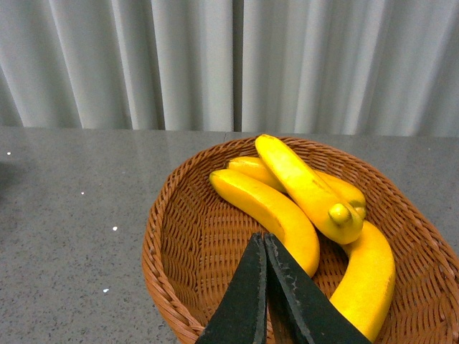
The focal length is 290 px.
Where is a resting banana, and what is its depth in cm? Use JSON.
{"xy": [333, 216], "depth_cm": 22.4}
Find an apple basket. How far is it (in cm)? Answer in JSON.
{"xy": [196, 234], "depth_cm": 32.1}
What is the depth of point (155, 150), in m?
0.55
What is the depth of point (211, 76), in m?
0.59
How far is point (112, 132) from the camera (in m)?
0.63
